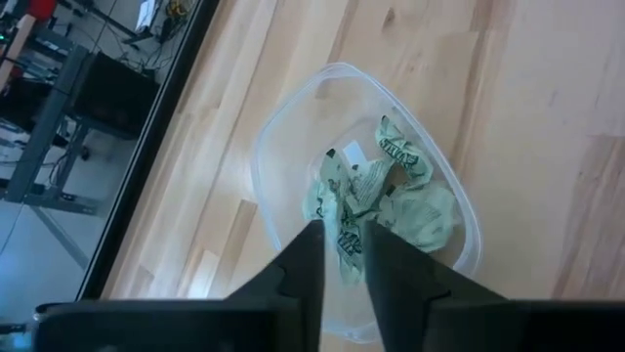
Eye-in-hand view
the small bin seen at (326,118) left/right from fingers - left 0.2 centimeters
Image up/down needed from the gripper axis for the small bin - up
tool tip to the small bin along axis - 14.7 centimeters
